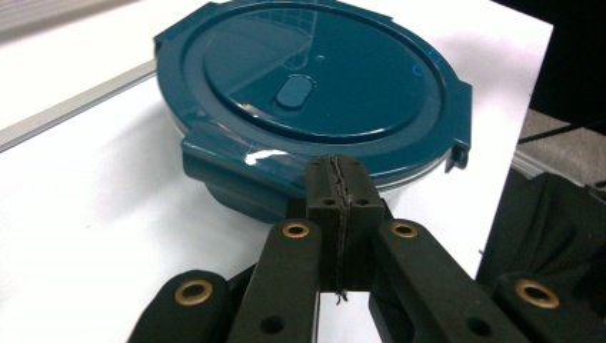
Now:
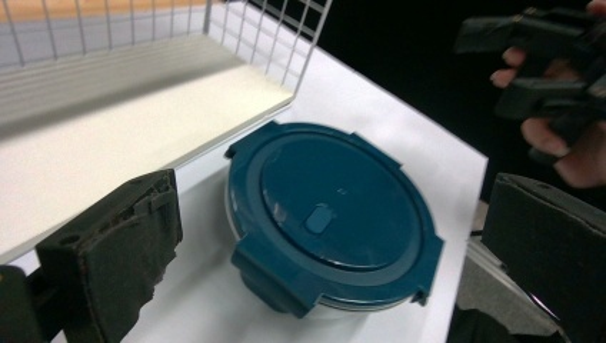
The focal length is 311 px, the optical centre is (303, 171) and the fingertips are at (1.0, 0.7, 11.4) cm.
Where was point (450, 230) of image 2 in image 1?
[504, 96]
